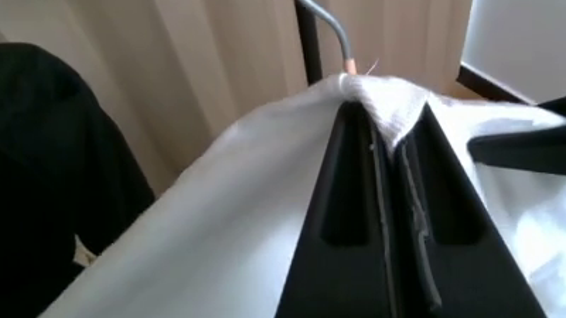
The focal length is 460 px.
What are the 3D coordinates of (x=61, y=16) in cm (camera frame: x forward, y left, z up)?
(69.0, 31.8, 20.9)

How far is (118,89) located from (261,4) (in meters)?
0.31

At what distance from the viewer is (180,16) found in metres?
0.81

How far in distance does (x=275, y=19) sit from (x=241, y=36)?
0.268 feet

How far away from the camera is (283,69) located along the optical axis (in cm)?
105.9

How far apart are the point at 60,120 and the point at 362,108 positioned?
0.43 meters

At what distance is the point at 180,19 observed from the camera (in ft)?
2.67

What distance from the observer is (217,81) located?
0.97m

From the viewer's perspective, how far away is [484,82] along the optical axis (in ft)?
4.88

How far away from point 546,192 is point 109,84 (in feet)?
2.50

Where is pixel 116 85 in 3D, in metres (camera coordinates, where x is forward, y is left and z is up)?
(0.836, 0.288, 0.132)

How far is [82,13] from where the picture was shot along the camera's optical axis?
0.70 meters

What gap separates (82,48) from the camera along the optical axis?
2.440ft

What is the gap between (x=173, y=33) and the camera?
0.82 meters

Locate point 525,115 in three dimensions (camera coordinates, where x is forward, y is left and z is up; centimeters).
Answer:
(20.2, -11.5, 2.1)

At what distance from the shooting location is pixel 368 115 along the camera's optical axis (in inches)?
4.57
